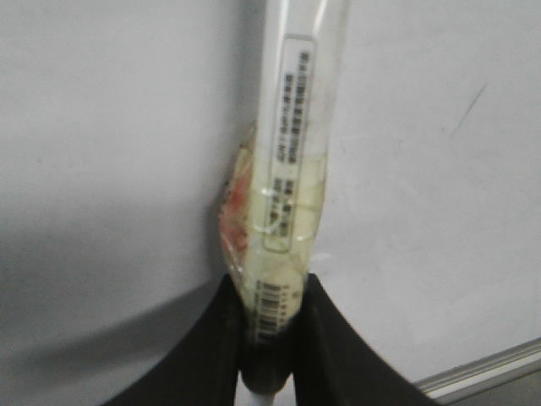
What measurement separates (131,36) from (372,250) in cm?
9.6

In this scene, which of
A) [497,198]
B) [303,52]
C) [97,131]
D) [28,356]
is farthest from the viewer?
[497,198]

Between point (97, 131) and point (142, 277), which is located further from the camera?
point (142, 277)

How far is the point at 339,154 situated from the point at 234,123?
32mm

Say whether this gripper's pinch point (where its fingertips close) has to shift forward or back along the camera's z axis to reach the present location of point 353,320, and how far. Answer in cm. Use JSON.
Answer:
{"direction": "forward", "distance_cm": 3.5}

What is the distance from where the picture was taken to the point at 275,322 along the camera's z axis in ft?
0.31

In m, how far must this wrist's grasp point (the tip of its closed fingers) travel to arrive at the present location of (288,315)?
0.02

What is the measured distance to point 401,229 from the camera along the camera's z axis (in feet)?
0.45

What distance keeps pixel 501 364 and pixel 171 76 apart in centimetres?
20.1

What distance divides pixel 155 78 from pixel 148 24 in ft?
0.04

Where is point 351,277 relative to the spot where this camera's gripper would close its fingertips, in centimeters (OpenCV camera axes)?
(2.7, -0.2, 2.4)

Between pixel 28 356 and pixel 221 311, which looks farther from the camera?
pixel 28 356

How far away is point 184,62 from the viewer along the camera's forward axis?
93 mm

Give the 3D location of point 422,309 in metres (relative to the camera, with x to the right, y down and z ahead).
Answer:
(0.058, 0.047, 0.161)

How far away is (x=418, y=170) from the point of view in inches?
5.01

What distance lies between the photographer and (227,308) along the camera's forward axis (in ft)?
0.30

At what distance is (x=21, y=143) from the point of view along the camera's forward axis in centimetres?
9.1

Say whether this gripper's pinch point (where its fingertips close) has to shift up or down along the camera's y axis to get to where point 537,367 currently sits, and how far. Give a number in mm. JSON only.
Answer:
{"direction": "down", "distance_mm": 56}

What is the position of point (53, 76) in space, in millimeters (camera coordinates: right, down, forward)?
(-45, -23, 87)

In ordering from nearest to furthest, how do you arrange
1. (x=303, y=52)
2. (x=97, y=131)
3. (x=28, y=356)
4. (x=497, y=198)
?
1. (x=303, y=52)
2. (x=97, y=131)
3. (x=28, y=356)
4. (x=497, y=198)

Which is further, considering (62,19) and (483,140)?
(483,140)

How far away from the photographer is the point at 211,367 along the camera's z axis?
0.232ft

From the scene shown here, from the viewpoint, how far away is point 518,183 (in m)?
0.14

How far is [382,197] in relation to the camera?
12.8 centimetres

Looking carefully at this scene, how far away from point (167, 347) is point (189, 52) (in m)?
0.09

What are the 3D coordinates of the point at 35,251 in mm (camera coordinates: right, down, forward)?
(-58, 16, 103)

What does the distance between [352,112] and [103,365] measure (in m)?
0.10
